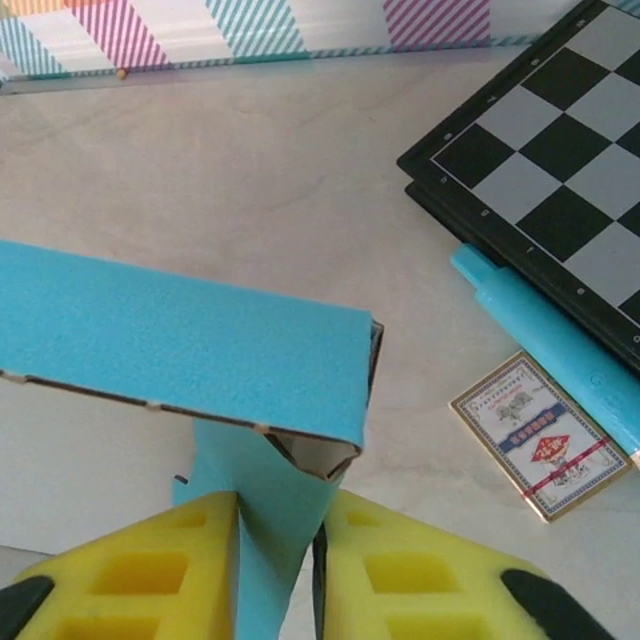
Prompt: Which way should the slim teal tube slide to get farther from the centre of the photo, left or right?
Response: right

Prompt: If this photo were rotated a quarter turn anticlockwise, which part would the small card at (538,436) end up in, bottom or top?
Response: top

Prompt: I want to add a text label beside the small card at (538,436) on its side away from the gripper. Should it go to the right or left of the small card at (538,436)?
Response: right

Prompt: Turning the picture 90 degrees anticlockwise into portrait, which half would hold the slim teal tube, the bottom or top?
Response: top

